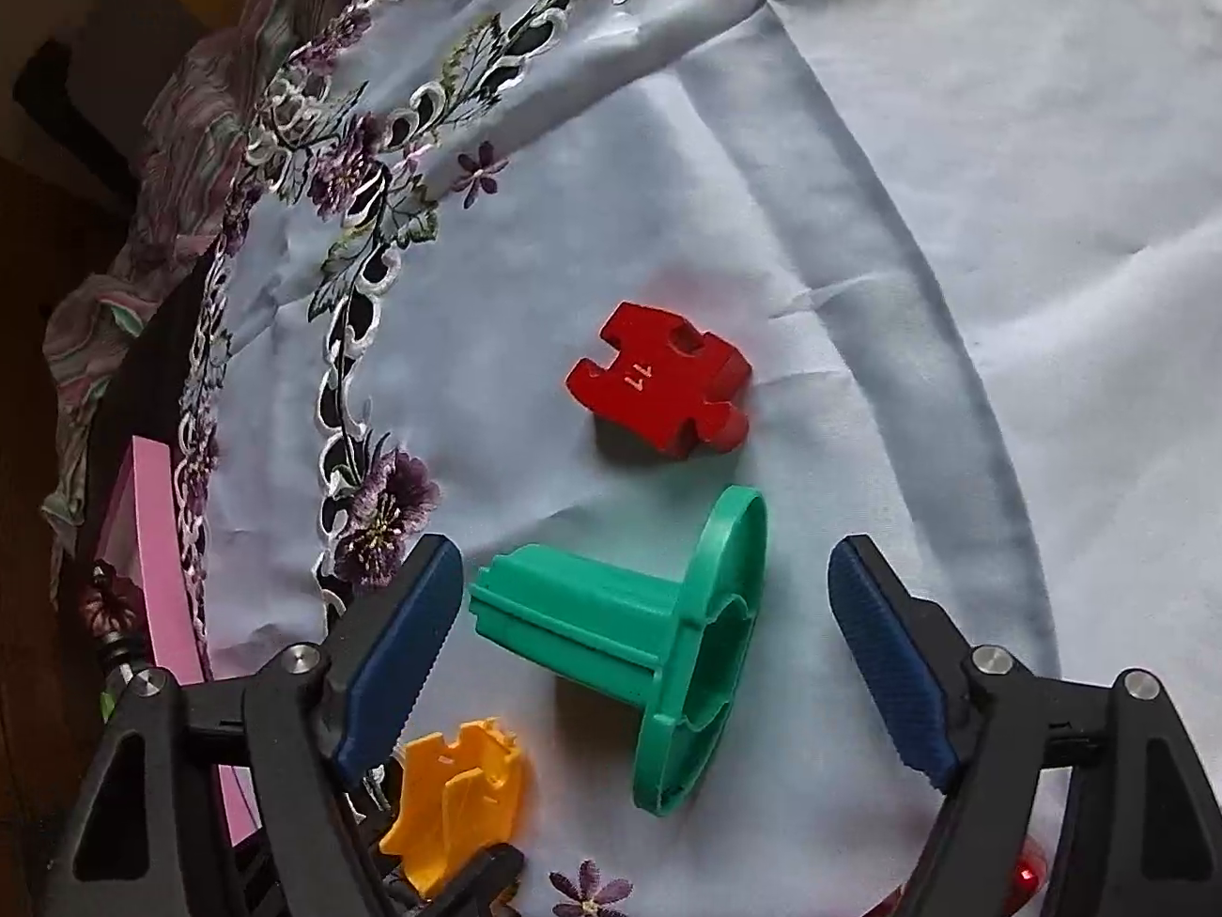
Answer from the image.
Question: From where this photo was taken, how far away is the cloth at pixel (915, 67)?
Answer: Its depth is about 14.8cm.

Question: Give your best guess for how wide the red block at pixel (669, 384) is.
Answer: I'd put it at 3.9cm.

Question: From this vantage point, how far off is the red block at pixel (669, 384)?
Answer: Its depth is about 14.2cm.

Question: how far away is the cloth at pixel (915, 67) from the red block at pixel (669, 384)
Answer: I get 12.8cm.

